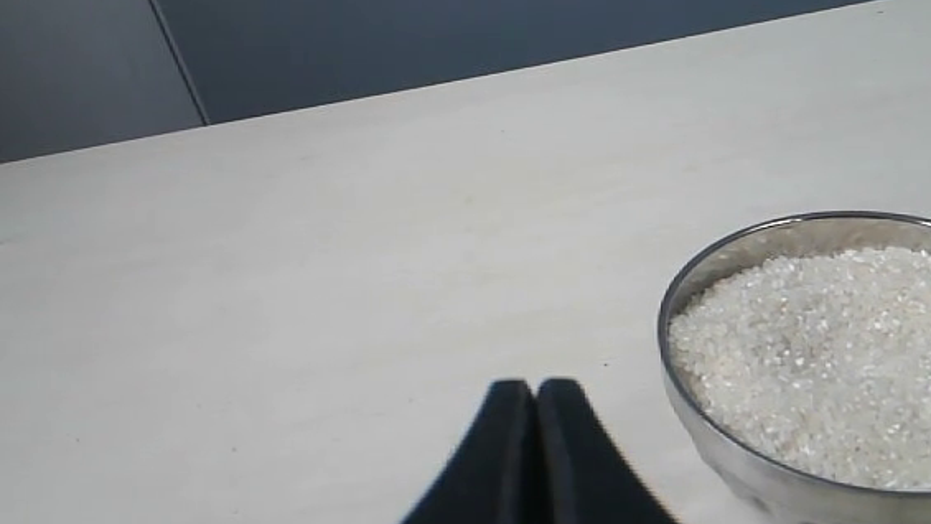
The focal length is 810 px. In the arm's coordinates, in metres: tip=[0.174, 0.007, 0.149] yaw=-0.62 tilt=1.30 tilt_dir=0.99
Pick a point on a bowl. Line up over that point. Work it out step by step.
Bowl: pixel (793, 501)
Spot straight below the gripper: below the image
Offset right in the image: about 0.063 m
Offset up in the image: about 0.067 m
Image right, in the arm's axes = (cos(yaw), sin(yaw)) = (cos(-0.62), sin(-0.62)) = (0.814, -0.581)
Image up, in the arm's axes = (-sin(yaw), cos(yaw)) = (0.581, 0.814)
Move = offset right * image right + offset up * image up = 0.063 * (0.814, -0.581) + 0.067 * (0.581, 0.814) = (0.090, 0.018) m
Target = tip + move = (0.174, 0.007) + (0.090, 0.018) = (0.264, 0.025) m
Distance to move = sqrt(0.090^2 + 0.018^2) = 0.092 m
Lined up already (within 0.02 m)? 0.092 >= 0.02, so no
